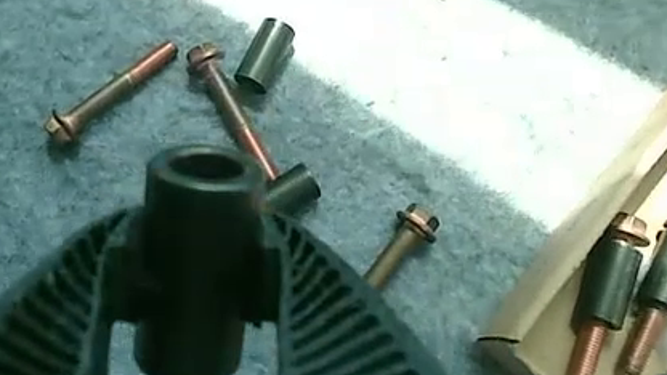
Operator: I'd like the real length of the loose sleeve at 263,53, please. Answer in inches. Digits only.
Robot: 1.4
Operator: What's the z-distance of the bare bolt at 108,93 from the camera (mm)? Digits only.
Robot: 349
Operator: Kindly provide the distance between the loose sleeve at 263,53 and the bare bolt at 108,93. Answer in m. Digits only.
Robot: 0.078
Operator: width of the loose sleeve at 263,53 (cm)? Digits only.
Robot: 1.9
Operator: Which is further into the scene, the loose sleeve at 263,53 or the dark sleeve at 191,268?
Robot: loose sleeve
